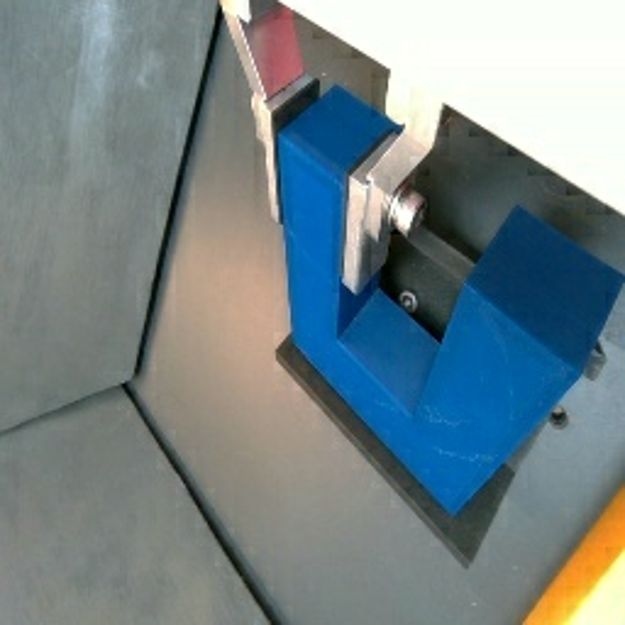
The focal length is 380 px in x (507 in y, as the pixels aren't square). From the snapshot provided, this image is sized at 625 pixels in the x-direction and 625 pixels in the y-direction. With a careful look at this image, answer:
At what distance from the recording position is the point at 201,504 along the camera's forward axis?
31.5cm

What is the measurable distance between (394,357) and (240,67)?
0.191m

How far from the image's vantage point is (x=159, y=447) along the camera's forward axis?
0.333m

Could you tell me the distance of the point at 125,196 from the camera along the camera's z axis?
29.4 centimetres

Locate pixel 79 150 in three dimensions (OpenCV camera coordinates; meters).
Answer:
(-0.168, -0.090, 0.280)

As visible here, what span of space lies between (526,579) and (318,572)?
124 mm

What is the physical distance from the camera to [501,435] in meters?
0.116

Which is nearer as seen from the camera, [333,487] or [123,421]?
[333,487]

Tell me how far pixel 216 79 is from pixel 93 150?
100 millimetres

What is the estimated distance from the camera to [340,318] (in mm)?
161

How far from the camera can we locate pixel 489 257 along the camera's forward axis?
0.102m

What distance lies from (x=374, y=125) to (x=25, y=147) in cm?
27.6

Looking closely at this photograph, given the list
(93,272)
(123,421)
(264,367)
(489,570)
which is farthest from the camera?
(123,421)

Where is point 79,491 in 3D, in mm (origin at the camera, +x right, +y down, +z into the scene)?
(-193, 115, 322)

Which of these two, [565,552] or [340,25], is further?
[565,552]

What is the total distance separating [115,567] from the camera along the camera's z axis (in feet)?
0.963

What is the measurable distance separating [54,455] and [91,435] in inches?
1.31

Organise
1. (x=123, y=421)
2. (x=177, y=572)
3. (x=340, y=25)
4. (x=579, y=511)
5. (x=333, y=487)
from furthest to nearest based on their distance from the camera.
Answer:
(x=123, y=421) → (x=177, y=572) → (x=333, y=487) → (x=579, y=511) → (x=340, y=25)

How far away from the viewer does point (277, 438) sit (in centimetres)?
26.4

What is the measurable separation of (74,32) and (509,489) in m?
0.337

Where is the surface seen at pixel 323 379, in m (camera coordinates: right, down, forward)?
(0.009, 0.027, 0.201)

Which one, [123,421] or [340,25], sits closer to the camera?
[340,25]

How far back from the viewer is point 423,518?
17.1 cm
